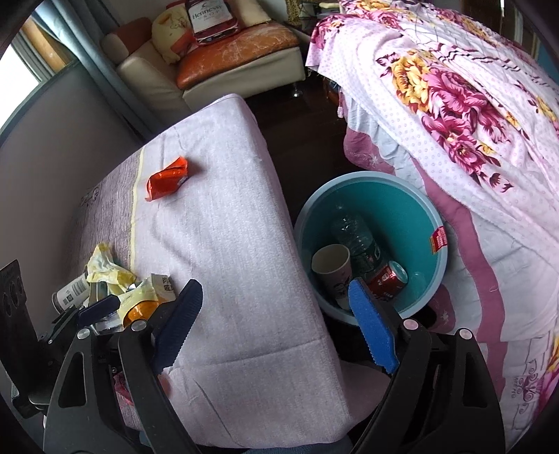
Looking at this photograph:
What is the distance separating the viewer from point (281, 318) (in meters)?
0.212

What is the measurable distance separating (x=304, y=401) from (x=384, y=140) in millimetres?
524

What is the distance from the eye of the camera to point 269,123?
3.583 feet

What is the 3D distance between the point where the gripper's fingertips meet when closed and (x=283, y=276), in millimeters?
103

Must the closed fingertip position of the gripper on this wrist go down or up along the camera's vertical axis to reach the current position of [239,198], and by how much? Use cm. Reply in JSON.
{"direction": "up", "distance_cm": 7.3}

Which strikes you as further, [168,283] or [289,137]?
[289,137]

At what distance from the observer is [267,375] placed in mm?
191

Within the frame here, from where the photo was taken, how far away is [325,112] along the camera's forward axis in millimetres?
1028

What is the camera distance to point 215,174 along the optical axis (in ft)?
1.045

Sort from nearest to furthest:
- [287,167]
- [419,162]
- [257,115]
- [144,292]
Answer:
1. [144,292]
2. [419,162]
3. [287,167]
4. [257,115]

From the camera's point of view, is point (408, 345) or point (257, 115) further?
point (257, 115)

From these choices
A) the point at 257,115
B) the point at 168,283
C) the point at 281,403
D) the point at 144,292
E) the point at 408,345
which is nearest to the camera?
the point at 408,345

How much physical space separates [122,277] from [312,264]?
32.4 cm

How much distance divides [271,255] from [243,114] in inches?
11.38

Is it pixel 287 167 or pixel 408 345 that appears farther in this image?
pixel 287 167

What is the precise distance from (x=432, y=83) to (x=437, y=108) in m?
0.048

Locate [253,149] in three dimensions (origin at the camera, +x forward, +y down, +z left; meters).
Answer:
(0.322, -0.119, 0.035)

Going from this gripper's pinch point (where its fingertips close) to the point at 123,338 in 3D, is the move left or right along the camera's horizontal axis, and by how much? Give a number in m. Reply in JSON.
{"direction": "left", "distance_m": 0.058}

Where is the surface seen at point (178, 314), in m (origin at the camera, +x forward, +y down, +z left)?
(0.084, 0.040, 0.044)

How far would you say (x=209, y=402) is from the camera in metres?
0.187

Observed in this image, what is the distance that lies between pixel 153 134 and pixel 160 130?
45mm

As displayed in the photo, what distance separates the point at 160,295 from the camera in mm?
232

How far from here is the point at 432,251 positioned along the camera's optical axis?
0.267 metres

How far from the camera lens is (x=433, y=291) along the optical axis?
0.221 meters

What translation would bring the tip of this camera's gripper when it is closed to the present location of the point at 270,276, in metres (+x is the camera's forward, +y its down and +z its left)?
(0.105, 0.021, 0.007)

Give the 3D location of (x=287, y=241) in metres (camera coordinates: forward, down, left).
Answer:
(0.249, 0.019, -0.013)

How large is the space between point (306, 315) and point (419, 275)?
9.34 inches
